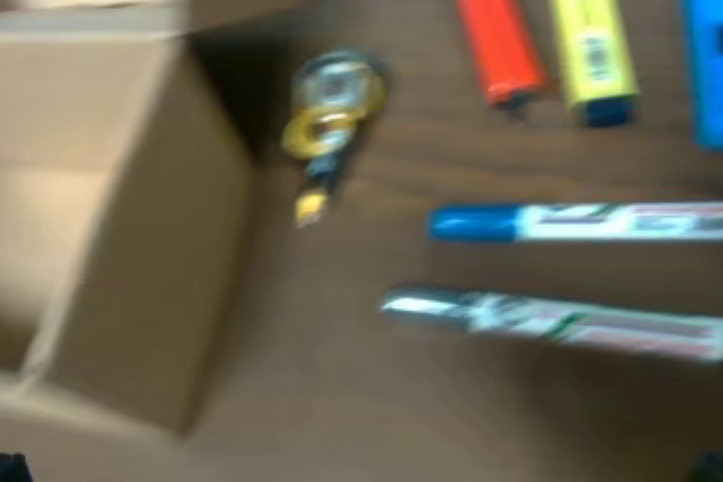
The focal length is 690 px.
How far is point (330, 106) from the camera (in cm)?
33.6
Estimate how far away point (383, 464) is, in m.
0.27
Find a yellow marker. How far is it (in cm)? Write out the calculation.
Location: (592, 43)
Edges: (557, 34), (621, 23)
Apparent size = √((621 − 557)² + (34 − 23)²) = 65 px
Physical size ≈ 2.9 cm
Depth = focal length × physical size / apparent size = 690 × 2.9 / 65 = 30.8 cm
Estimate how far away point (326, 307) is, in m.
0.30
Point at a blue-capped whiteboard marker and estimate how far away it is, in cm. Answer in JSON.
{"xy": [705, 220], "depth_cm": 26.9}
